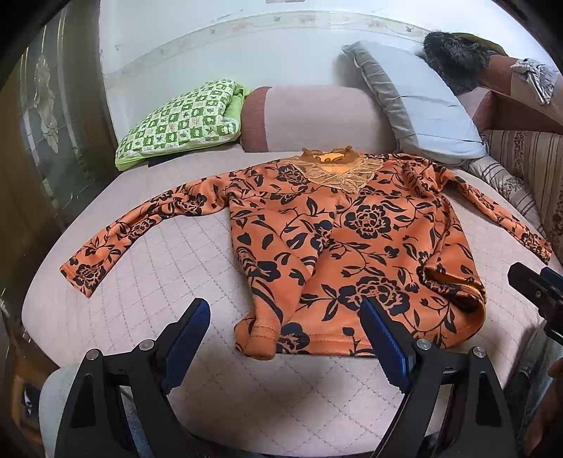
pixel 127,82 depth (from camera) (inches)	28
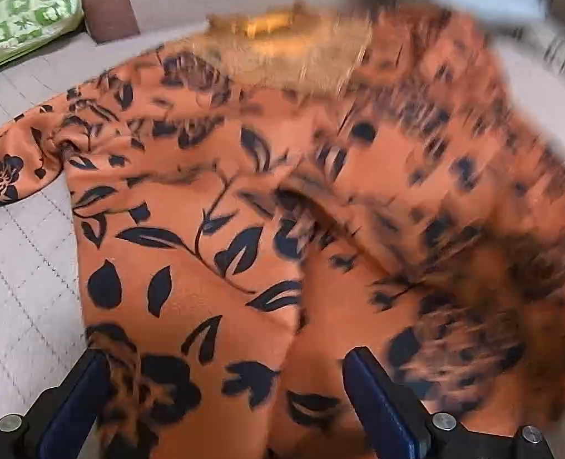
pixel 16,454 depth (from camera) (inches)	2
